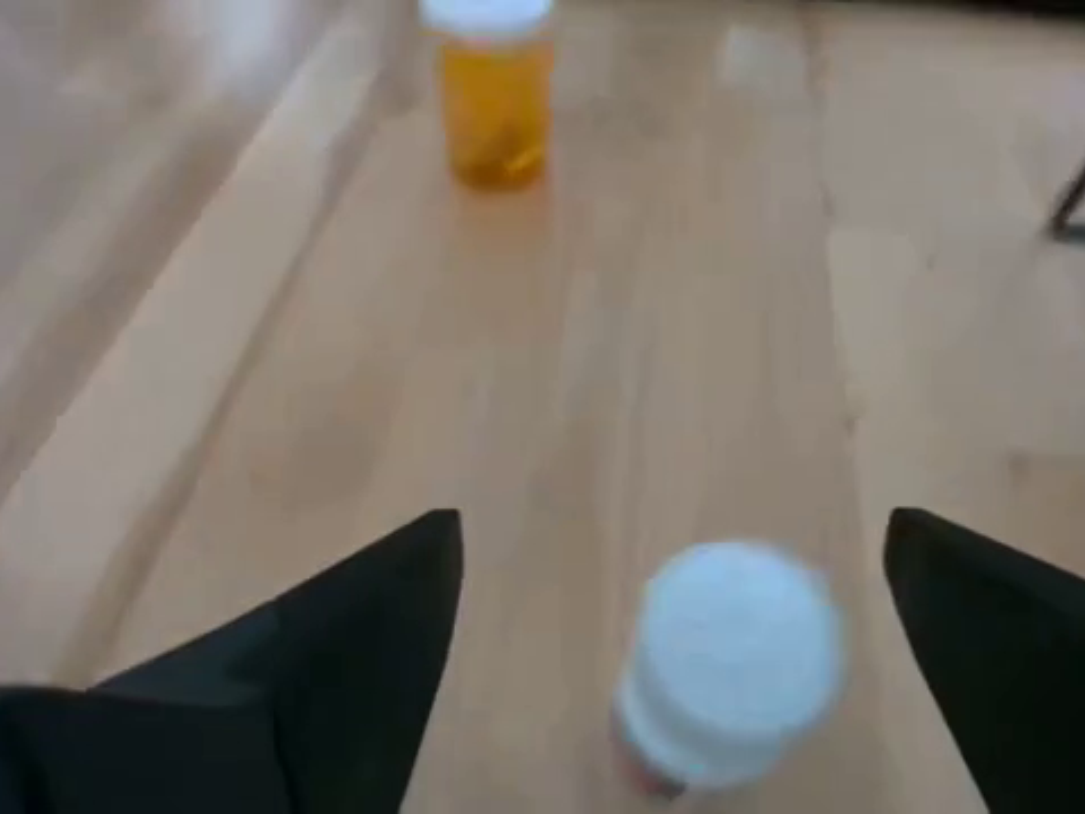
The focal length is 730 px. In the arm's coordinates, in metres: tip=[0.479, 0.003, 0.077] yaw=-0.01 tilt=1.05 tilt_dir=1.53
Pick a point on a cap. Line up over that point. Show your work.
Cap: pixel (731, 679)
Where the gripper would land: (662, 580)
Gap right in the picture ≈ 0.010 m
Gap up in the picture ≈ -0.016 m
Picture right, in the arm's axes = (cos(yaw), sin(yaw)) = (cos(-0.01), sin(-0.01)) = (1.000, -0.010)
Picture up, in the arm's axes = (-sin(yaw), cos(yaw)) = (0.010, 1.000)
Move = gap right × picture right + gap up × picture up = 0.010 × (1.000, -0.010) + (-0.016) × (0.010, 1.000) = (0.010, -0.016) m
Target = tip + move = (0.479, 0.003) + (0.010, -0.016) = (0.489, -0.013) m
Length of the move = √(0.010² + (-0.016)²) = 0.019 m
Already lined up (within 0.02 m)? 0.019 < 0.02, so yes
